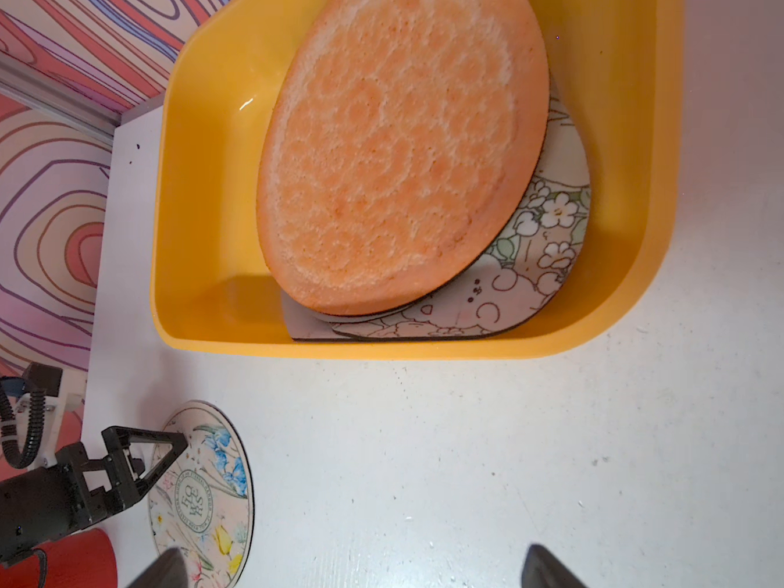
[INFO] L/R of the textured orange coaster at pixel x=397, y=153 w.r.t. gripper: right
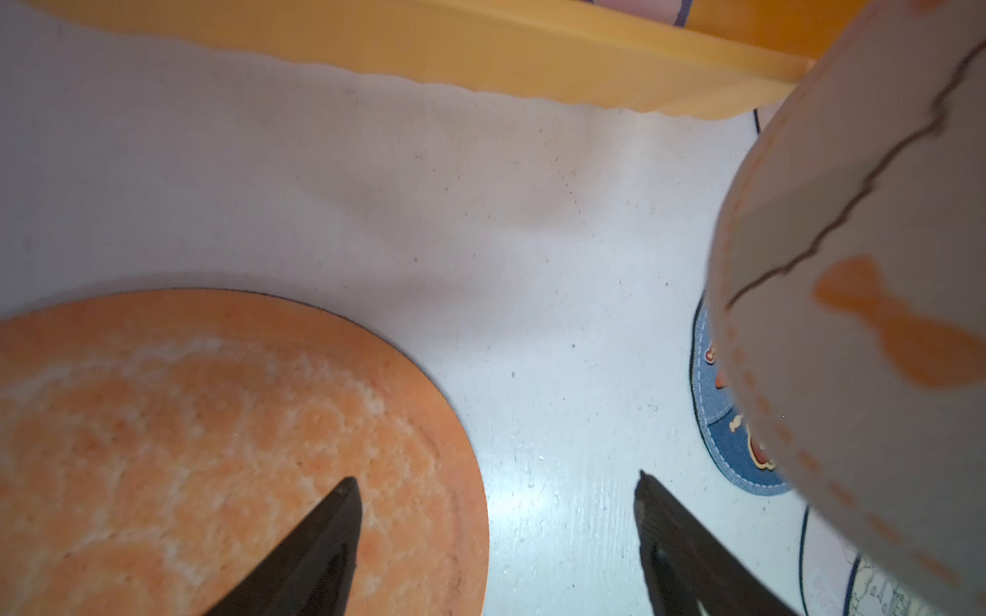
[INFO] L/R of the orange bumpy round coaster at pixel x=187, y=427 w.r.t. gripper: left
